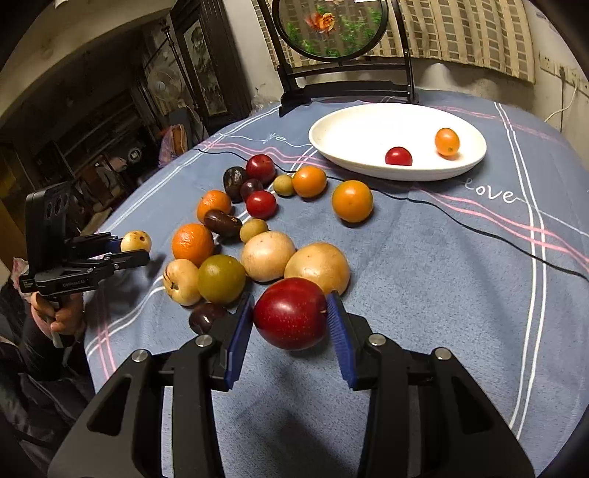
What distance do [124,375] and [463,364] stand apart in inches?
6.33

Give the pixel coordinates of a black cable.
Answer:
(465,226)

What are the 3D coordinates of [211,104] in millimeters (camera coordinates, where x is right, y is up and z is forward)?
(-669, 1134, 1556)

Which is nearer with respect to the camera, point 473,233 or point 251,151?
point 473,233

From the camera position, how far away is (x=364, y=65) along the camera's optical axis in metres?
0.387

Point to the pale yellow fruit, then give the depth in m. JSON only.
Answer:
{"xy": [136, 241], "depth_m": 0.208}

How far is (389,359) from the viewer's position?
61 millimetres

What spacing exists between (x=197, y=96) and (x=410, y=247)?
2123 millimetres

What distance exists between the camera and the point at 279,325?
0.100 m

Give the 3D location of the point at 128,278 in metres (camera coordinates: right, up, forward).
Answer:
(-0.212, -0.049, 0.234)

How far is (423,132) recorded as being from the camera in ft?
0.922

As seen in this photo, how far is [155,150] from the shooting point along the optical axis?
3338 millimetres

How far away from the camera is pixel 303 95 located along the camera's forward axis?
0.542 metres

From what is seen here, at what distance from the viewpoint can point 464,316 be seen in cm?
10.6

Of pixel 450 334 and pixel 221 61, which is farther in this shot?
pixel 221 61

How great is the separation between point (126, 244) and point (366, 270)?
0.794 ft

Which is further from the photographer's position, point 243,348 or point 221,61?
point 221,61

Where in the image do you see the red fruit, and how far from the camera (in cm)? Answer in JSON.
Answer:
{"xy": [290, 318], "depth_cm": 9.9}

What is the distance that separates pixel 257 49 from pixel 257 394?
5.776 feet

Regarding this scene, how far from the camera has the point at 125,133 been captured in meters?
2.915

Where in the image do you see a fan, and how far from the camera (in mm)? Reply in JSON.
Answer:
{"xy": [159, 86], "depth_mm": 1486}
